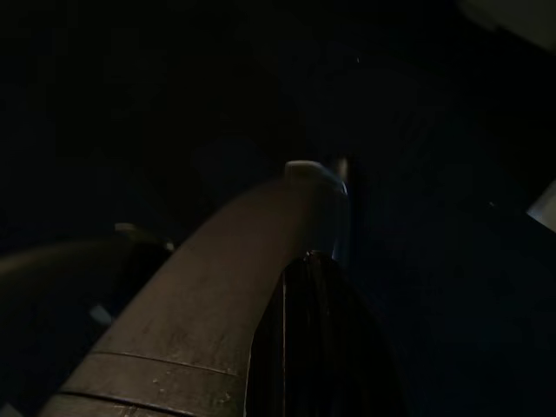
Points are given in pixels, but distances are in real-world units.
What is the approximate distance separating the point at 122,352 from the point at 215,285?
0.033m

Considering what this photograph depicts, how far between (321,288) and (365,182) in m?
0.518

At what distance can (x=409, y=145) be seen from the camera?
0.568 metres

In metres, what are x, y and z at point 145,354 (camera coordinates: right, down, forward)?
(-0.038, 0.043, 0.099)

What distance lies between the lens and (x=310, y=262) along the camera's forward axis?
0.097 metres

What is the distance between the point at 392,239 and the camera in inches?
22.71

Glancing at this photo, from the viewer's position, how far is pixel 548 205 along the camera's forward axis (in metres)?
0.530

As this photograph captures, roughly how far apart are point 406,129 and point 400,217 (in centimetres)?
14.5

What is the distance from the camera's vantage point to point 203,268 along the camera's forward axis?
12.4 cm

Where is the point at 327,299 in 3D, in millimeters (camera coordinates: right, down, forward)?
(11, 23, 81)

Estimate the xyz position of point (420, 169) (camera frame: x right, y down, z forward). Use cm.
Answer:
(23.0, -5.2, 56.5)

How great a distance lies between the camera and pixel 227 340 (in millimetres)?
95

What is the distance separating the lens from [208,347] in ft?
0.312

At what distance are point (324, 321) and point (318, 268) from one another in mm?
20

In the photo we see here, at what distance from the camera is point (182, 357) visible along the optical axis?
0.095 metres

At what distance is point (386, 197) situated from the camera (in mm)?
577
